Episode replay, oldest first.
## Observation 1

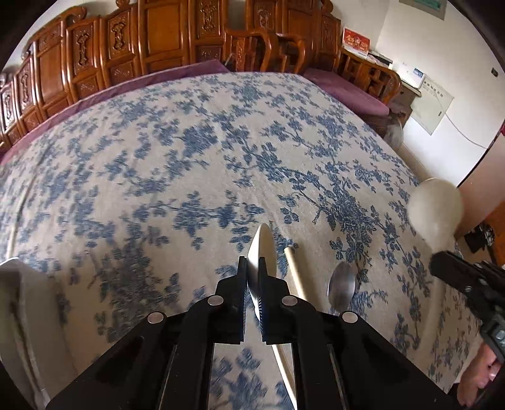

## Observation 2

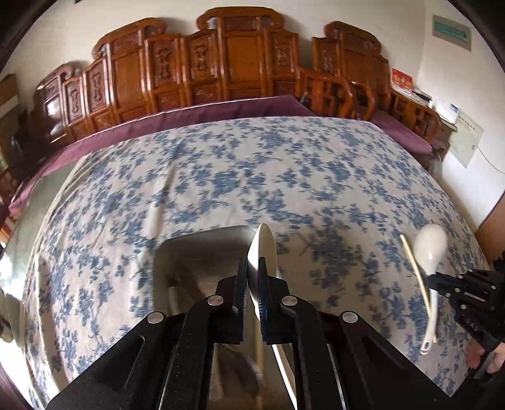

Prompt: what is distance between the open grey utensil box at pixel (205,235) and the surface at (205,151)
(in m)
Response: 0.261

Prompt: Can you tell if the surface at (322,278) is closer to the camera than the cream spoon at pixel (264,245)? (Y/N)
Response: N

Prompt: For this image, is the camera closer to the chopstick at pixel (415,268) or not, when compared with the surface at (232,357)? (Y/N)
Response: N

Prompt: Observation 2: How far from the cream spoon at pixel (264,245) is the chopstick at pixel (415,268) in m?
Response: 0.271

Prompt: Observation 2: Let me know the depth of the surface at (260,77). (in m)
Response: 0.947

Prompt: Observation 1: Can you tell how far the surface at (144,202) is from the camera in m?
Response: 0.178

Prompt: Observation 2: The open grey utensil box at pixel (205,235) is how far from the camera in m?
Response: 0.205

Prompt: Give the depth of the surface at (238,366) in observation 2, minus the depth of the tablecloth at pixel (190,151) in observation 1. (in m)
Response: -0.068

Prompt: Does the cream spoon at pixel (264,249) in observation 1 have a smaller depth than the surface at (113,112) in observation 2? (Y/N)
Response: Y

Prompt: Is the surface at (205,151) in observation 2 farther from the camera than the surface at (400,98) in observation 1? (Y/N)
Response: N

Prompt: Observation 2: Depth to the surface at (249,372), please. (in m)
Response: 0.151

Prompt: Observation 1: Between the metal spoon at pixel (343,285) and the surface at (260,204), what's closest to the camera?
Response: metal spoon at pixel (343,285)

